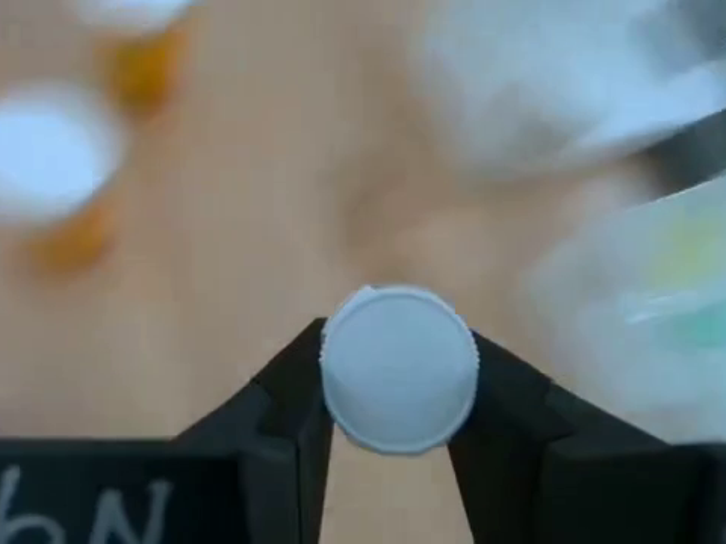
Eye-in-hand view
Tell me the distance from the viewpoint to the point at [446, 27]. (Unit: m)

0.362 metres

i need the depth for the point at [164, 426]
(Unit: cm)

20.6 centimetres

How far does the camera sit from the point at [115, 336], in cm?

21.1 centimetres

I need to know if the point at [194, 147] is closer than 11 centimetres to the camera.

No

